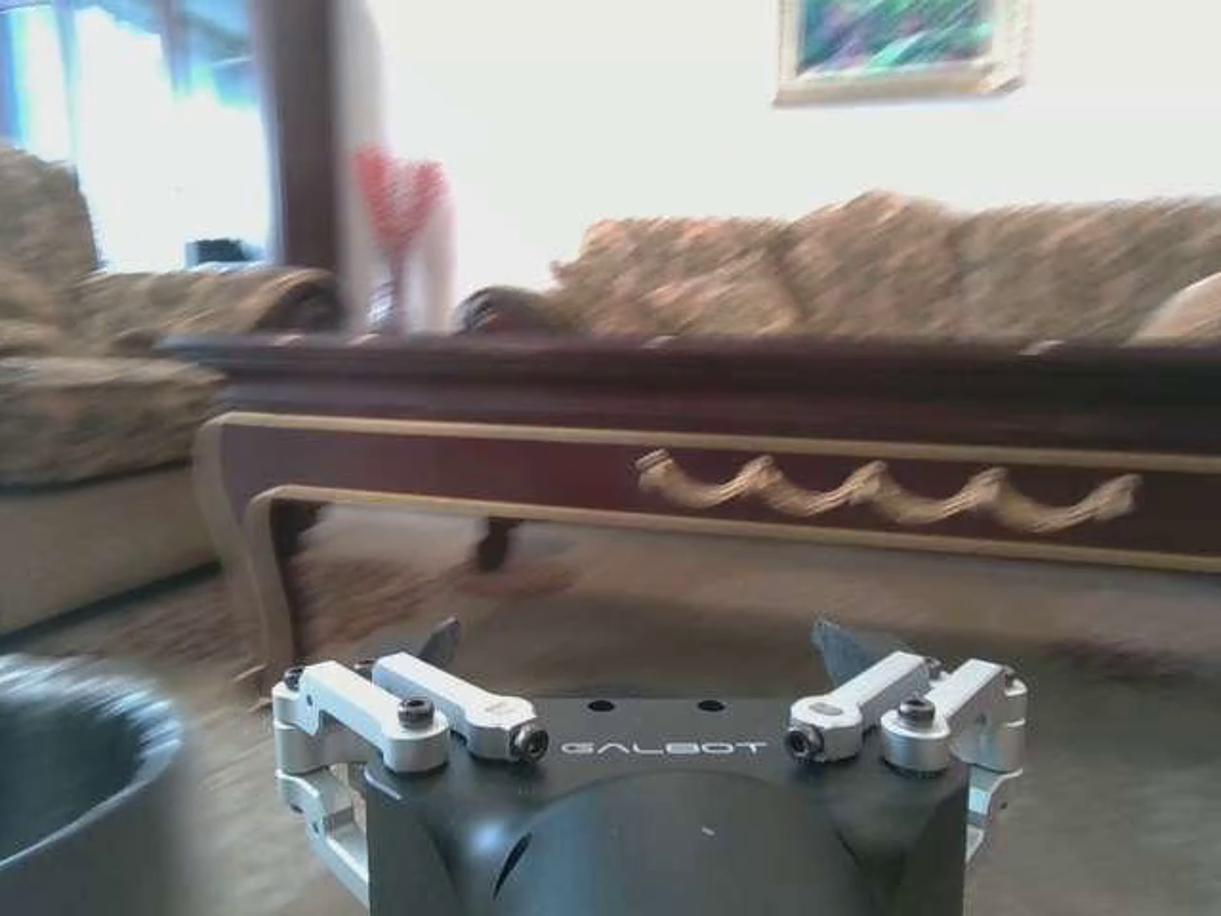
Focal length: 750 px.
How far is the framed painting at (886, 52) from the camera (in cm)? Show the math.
Real span ~ 78.8 cm
Opposite edges: (781, 52), (1025, 52)
Span in the image = 1025 - 781 = 244 px
Distance = focal length * real span / span in the image = 750 * 78.8 / 244 = 242.2 cm
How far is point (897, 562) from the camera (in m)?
1.786
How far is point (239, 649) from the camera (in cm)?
123.2
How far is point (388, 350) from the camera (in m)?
0.853
